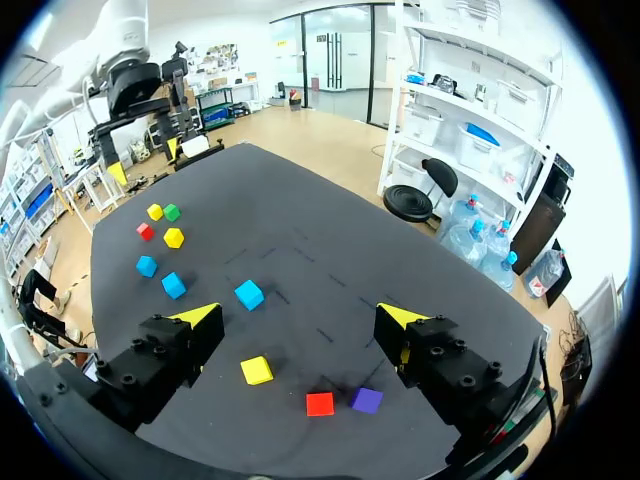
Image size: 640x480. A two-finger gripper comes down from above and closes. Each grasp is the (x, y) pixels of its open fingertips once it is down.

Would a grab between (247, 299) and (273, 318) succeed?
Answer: No

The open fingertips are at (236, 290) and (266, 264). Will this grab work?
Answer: No

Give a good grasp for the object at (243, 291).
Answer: [[235, 312], [267, 284]]

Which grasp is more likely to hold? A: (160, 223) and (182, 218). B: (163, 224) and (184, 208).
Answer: B

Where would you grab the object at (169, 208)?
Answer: [[162, 217], [183, 212]]

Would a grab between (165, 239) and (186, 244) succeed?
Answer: Yes

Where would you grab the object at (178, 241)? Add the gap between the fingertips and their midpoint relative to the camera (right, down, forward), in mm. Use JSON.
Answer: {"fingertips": [[162, 245], [189, 238]], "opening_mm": 70, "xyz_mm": [-281, 19, 395]}

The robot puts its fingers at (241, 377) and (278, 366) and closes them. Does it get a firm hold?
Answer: Yes

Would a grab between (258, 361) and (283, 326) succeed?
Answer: No

